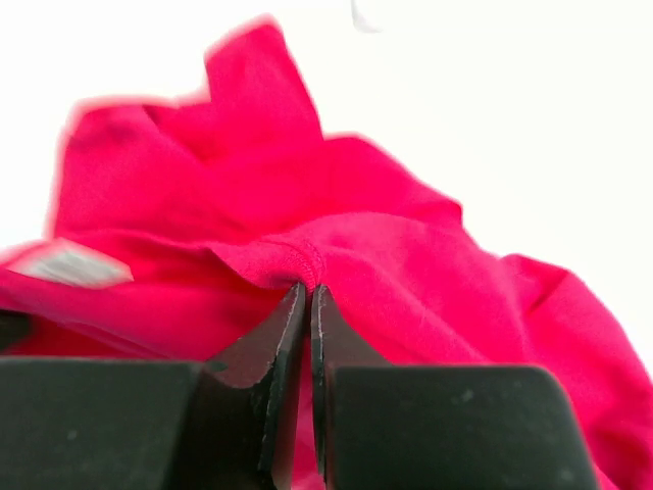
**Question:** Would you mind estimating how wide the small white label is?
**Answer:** 1.6 centimeters.

